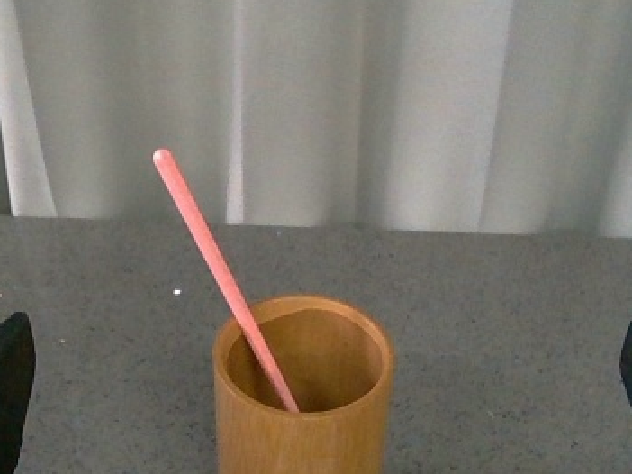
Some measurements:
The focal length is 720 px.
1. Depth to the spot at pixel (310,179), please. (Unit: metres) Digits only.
0.629
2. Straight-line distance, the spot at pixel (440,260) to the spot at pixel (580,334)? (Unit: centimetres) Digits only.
12.3
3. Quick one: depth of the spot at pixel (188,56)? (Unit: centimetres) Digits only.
58.1
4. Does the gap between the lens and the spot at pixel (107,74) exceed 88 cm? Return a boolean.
False
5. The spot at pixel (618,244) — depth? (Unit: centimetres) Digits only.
65.0
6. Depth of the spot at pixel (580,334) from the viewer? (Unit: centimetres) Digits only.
55.0
